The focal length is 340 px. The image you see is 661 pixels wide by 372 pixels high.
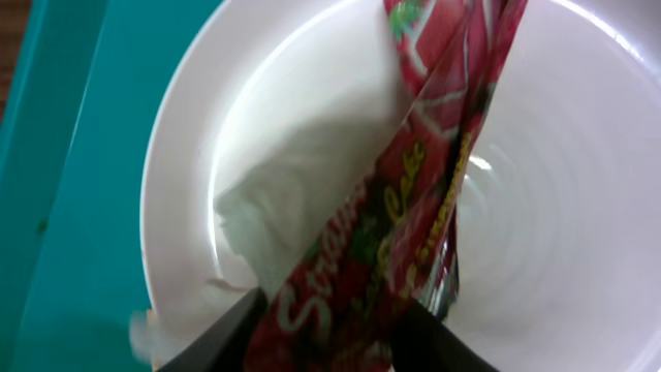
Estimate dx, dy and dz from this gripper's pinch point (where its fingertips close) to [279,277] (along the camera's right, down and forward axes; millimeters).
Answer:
(-16, -4, 18)

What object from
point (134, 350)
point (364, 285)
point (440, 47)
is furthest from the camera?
point (134, 350)

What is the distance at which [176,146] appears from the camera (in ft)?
0.372

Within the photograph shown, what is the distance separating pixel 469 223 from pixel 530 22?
68 mm

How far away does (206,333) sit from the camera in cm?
6.8

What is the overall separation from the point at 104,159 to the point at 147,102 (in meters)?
0.029

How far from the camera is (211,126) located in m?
0.117

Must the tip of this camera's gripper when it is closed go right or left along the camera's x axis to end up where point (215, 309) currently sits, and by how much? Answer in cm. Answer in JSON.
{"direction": "left", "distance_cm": 3.7}

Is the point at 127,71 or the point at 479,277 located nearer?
the point at 479,277

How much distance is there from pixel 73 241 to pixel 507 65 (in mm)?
177

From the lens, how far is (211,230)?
119 mm

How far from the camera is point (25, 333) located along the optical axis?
0.141m

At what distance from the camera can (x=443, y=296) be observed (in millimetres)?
109

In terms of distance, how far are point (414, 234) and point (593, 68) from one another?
3.22 inches

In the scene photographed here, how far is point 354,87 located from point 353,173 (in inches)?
1.17

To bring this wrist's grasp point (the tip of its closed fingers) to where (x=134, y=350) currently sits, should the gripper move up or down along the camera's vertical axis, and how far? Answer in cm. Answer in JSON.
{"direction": "down", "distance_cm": 3.2}

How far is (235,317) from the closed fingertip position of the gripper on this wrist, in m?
0.029

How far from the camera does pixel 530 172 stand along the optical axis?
10.8cm

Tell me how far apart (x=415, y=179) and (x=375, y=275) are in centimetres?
2.6

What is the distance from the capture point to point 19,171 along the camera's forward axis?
0.435 ft

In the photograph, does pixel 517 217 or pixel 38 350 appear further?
pixel 38 350

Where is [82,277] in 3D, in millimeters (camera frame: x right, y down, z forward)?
(-101, 38, 136)

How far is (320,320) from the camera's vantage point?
0.079 metres

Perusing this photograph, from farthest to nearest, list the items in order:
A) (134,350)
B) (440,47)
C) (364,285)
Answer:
(134,350)
(440,47)
(364,285)

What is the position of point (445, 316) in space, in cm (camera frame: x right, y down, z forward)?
(3.9, 4.4, 11.0)

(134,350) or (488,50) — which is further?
(134,350)

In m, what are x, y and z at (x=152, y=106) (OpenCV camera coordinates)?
(-0.069, -0.031, 0.131)
